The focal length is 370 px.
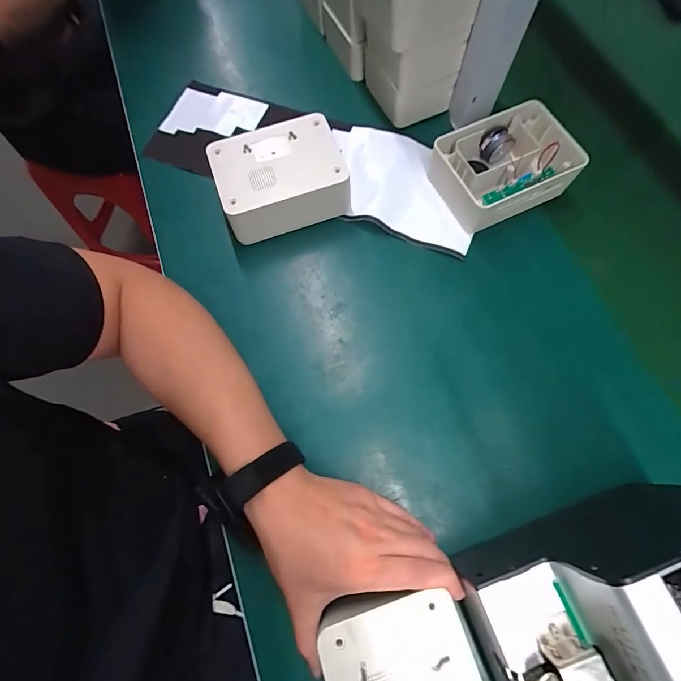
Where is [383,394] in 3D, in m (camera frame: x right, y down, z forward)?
(0.043, 0.055, 0.371)

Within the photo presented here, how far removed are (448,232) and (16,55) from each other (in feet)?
2.157

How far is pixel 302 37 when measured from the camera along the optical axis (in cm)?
56.8

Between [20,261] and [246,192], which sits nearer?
[20,261]

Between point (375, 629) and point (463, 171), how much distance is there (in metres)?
0.452

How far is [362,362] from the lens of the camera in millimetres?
379

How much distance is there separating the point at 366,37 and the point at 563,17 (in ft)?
0.711

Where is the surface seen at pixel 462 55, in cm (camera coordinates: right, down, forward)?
(13.8, -32.2, 41.3)

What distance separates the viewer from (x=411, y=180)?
1.477 feet

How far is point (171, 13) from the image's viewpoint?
1.933 ft

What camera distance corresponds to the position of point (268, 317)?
40.1 cm

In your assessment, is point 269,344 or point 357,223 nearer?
point 269,344

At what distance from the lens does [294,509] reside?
0.881 feet

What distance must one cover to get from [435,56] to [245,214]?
10.91 inches

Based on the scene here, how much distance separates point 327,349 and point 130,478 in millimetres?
227

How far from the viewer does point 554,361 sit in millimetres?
408

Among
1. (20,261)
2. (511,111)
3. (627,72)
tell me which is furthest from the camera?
(627,72)

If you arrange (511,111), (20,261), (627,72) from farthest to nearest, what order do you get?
(627,72) → (511,111) → (20,261)

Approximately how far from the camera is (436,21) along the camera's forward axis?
14.77 inches

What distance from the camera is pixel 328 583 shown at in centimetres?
25.8

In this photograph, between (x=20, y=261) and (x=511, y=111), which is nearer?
(x=20, y=261)

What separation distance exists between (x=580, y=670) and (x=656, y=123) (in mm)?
674

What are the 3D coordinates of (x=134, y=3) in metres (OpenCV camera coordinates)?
(-0.338, -0.552, 0.599)
